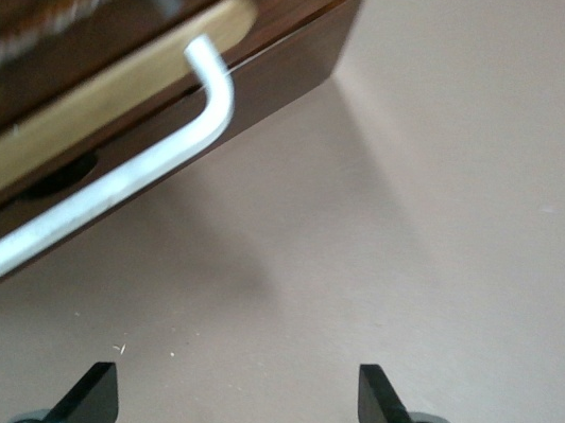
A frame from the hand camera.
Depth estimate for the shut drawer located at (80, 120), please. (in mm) ~140 millimeters
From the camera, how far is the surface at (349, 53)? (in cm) ~31.2 centimeters
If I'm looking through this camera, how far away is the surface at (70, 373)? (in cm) ~27.7 centimeters
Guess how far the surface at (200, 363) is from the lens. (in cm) ~28.3 centimeters
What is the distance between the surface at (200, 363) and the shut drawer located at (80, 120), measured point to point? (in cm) ~20.0 centimeters
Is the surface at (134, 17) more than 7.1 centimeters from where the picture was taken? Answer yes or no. yes
